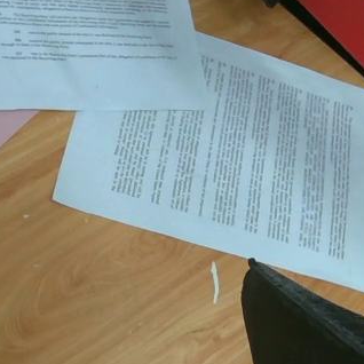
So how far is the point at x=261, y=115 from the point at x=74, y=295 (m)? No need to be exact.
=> ~0.25 meters
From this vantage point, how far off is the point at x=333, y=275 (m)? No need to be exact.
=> ~0.45 meters
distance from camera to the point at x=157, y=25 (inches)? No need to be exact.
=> ~19 inches
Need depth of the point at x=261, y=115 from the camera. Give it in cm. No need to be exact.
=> ~49 centimeters
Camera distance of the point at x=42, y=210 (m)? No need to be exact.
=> ~0.38 meters
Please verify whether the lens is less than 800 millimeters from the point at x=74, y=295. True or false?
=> true
